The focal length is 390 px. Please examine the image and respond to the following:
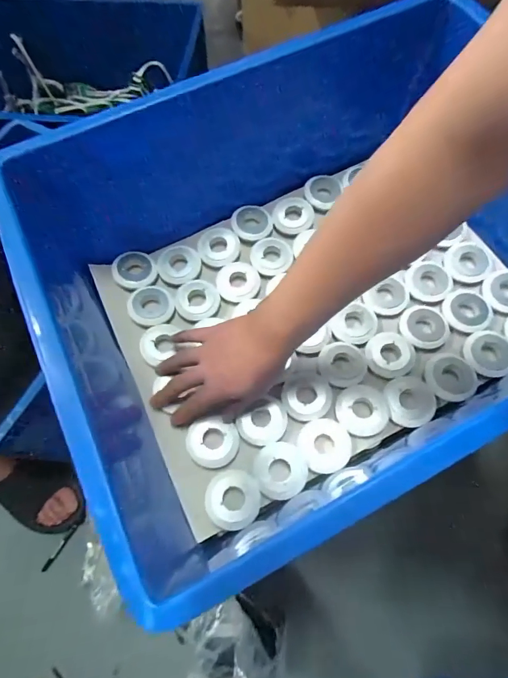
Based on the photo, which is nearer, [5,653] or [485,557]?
[5,653]

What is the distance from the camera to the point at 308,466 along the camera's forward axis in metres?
0.416

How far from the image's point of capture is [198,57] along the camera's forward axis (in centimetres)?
101.0

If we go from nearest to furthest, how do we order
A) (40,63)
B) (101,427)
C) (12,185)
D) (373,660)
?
(12,185)
(101,427)
(373,660)
(40,63)

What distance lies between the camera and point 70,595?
0.707 metres

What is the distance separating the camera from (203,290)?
1.659ft

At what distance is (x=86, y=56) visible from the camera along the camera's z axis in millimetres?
983

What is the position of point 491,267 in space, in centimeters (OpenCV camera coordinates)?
(30.3, -9.1, 49.3)

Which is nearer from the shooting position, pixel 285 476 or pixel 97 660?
pixel 285 476

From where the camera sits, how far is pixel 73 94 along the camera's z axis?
1.041 meters

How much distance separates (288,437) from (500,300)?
32.1 centimetres

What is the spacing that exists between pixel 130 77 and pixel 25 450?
38.30 inches

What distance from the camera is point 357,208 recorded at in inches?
9.30

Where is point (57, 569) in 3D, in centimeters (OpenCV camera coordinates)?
(-36.7, 43.0, 71.9)

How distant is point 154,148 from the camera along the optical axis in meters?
0.427

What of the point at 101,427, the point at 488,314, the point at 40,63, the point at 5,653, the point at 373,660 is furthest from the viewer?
the point at 40,63

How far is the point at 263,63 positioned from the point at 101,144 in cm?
18.4

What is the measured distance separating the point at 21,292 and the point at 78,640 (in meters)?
0.696

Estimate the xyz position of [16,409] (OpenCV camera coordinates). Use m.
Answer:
(-0.337, 0.101, 0.548)

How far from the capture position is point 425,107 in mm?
209

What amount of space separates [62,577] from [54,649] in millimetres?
109

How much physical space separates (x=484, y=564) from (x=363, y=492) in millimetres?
880

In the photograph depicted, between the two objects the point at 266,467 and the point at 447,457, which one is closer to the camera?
the point at 447,457
